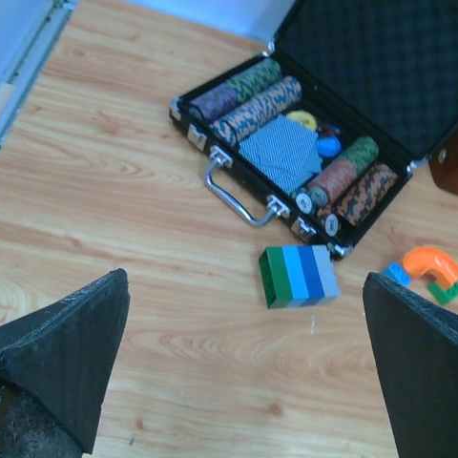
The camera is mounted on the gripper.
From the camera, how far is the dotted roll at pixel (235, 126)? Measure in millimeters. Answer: Roughly 531mm from the viewpoint.
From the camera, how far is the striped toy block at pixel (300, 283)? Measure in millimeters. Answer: Roughly 457mm from the viewpoint.
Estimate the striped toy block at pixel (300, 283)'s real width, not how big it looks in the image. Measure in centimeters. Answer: About 8.3cm across.
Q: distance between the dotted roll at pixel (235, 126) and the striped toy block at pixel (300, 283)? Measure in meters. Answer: Roughly 0.220m in a straight line.
